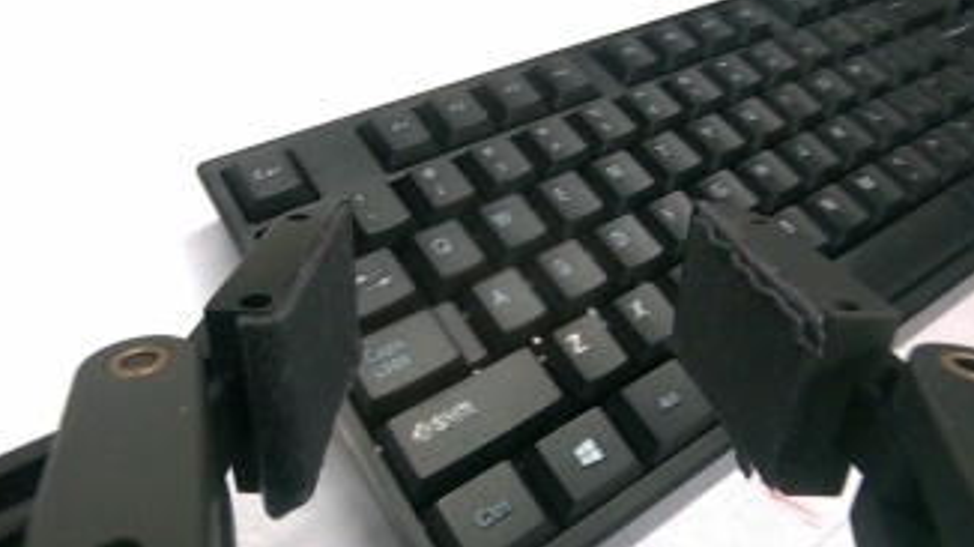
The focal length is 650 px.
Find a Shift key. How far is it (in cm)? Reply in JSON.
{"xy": [446, 437], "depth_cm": 13.1}
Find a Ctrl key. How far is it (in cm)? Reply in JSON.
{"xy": [485, 521], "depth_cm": 12.4}
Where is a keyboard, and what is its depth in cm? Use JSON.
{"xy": [867, 103], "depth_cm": 21.3}
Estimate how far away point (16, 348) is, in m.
0.148
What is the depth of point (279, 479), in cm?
7.8
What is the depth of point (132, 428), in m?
0.061
